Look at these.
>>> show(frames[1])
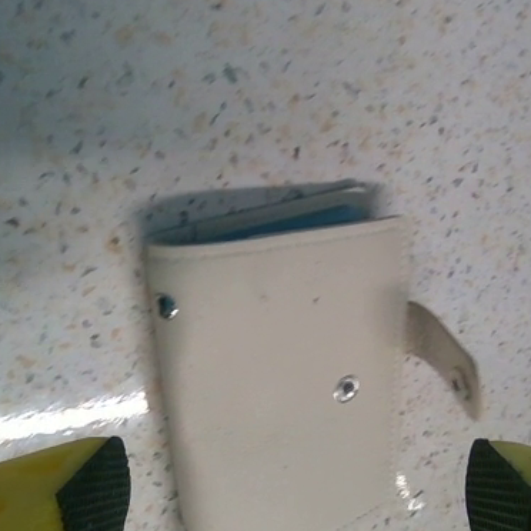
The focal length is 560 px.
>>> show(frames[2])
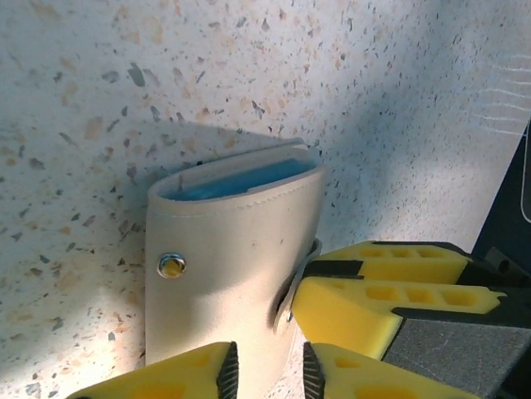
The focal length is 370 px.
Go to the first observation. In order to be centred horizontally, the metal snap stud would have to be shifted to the left.
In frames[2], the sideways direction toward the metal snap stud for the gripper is left.
